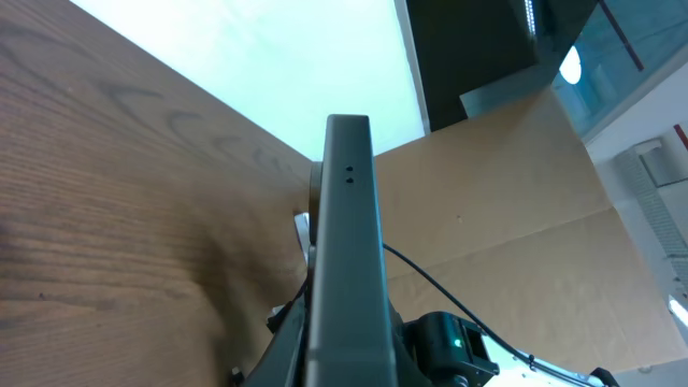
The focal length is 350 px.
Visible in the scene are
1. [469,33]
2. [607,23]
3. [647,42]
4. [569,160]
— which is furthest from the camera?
[607,23]

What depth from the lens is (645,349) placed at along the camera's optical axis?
0.910 m

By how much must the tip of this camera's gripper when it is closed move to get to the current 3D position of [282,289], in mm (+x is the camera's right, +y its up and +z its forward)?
(-118, -142, 547)

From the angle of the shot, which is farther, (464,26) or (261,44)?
(464,26)

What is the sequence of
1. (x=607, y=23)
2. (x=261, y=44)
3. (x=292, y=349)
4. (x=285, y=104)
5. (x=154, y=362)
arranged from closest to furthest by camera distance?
(x=292, y=349) < (x=154, y=362) < (x=261, y=44) < (x=285, y=104) < (x=607, y=23)

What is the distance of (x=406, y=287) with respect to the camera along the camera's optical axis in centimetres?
110.9

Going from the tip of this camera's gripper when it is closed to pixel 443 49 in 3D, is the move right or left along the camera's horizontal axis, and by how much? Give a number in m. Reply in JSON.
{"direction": "right", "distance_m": 0.242}

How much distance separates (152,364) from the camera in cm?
33.8

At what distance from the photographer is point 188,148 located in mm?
517

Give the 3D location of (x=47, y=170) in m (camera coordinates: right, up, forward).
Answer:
(-0.267, 0.021, 0.308)

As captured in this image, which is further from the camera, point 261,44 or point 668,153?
point 668,153

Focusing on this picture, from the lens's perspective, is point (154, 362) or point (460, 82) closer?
point (154, 362)

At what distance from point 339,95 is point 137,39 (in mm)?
422

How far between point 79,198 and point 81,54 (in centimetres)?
17.8

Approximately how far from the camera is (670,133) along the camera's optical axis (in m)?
2.873

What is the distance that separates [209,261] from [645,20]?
340.8 cm

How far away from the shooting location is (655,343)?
0.905 metres

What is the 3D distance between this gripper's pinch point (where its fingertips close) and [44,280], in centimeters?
30.2

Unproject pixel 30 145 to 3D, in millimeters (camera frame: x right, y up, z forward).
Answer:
(-276, 42, 301)

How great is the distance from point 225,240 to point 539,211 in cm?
91.6

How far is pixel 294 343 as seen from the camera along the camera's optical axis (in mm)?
67

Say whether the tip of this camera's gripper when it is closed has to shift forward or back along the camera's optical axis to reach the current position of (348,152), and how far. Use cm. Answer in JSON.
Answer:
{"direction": "forward", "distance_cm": 1.8}

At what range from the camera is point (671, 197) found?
9.306 ft

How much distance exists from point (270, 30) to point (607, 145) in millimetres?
2984

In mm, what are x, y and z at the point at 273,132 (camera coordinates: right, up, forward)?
(-179, 150, 858)

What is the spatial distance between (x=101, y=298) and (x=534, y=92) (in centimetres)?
120.8

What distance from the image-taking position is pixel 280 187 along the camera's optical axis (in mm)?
798
